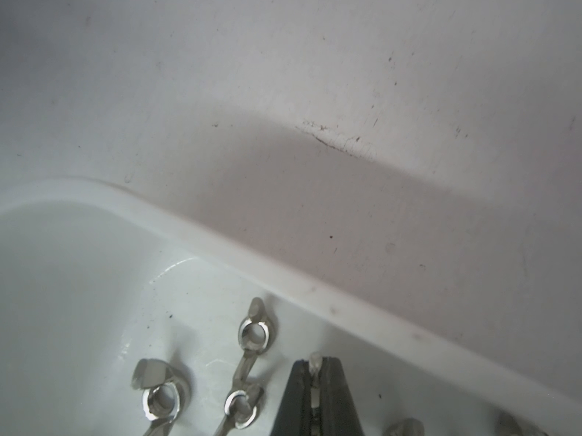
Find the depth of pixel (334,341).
Approximately 10.3 cm.

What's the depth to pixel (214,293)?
Looks like 11.1 cm.

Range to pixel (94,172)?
Pixel (94,172) sits about 12.9 cm away.

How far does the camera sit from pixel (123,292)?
It's roughly 11.2 cm from the lens.

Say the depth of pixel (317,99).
About 11.9 cm.

